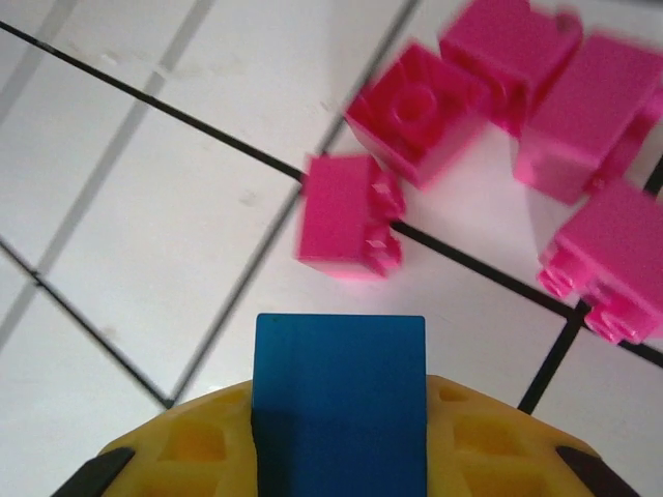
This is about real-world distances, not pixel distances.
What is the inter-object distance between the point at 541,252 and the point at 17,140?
10.25 inches

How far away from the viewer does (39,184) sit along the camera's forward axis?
8.09 inches

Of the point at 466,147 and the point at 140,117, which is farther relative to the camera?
the point at 140,117

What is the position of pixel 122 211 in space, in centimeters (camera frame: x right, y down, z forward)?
(-9.3, -1.8, 18.2)

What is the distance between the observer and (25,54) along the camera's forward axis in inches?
9.22

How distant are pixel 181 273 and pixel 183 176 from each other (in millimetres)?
43

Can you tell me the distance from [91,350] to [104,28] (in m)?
0.17

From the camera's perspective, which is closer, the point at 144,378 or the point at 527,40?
the point at 527,40

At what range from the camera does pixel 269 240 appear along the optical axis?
0.503ft

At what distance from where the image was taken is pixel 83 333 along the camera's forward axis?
0.570 feet

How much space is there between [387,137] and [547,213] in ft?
0.18

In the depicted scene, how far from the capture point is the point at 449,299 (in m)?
0.13

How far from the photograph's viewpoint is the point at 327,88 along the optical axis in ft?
0.52

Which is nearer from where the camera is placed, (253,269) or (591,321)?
(591,321)

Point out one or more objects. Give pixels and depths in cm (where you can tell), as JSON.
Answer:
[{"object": "blue brick", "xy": [340, 362]}, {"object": "white tiled bench", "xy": [124, 227], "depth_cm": 18.0}]

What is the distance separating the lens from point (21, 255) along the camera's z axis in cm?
19.8

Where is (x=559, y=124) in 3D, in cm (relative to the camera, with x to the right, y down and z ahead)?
(5.5, -3.1, 9.7)

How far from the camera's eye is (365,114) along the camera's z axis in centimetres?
12.5
